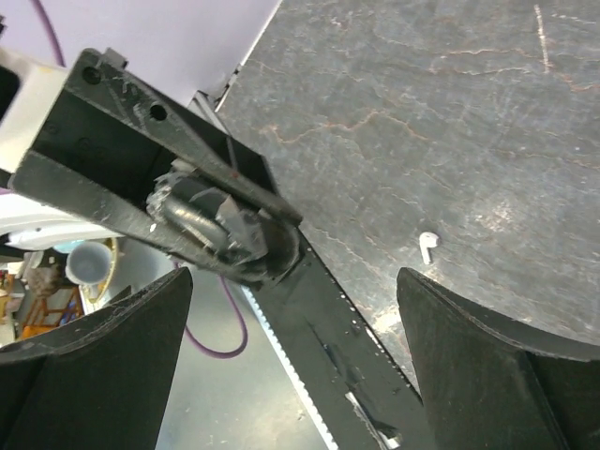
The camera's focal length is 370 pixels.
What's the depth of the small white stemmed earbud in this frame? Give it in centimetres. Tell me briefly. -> About 36.0 cm.
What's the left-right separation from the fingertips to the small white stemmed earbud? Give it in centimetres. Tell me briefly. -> 13.1 cm right or so.
